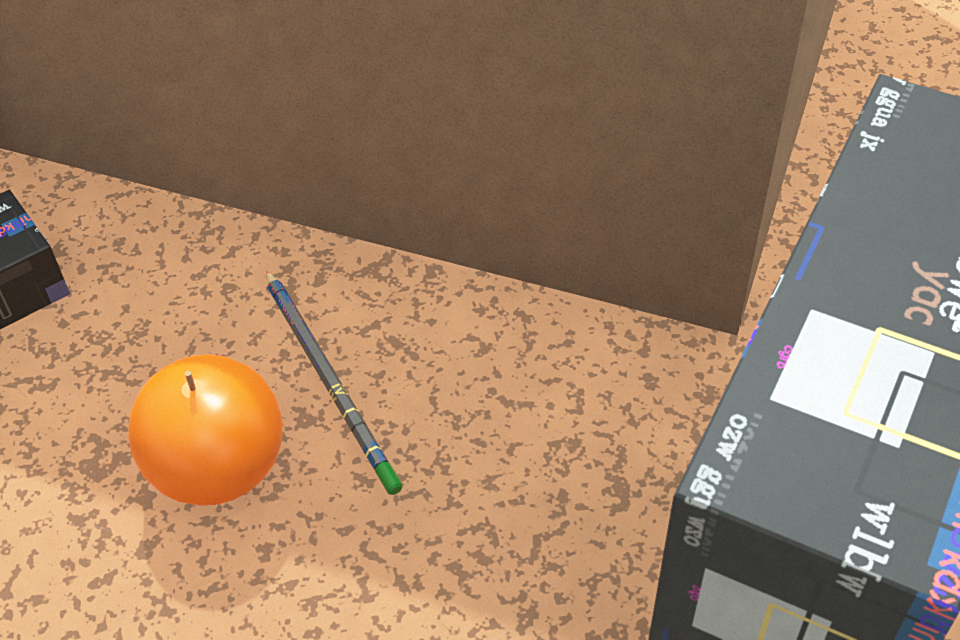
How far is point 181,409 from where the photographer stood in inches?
20.19

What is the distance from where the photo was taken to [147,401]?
20.49 inches

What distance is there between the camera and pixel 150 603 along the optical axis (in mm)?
523

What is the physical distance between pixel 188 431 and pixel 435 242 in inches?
6.63

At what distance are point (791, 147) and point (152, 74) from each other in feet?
1.026

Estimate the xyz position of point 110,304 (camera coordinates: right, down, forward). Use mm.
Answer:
(-176, -7, 622)

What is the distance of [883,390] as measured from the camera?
314mm

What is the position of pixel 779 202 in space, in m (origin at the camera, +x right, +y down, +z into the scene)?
(0.150, -0.059, 0.654)

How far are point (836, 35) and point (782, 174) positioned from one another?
146 millimetres

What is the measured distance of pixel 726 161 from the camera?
1.718ft

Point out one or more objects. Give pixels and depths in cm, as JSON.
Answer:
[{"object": "pencil", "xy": [335, 387], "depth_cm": 57.9}]

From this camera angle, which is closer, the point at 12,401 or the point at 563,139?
the point at 563,139

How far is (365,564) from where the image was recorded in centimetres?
53.1

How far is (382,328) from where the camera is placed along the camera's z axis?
609 millimetres

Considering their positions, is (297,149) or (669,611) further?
(297,149)

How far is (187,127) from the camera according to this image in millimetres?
625

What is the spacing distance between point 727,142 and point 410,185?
0.155 metres

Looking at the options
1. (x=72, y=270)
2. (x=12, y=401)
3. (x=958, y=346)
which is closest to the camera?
(x=958, y=346)
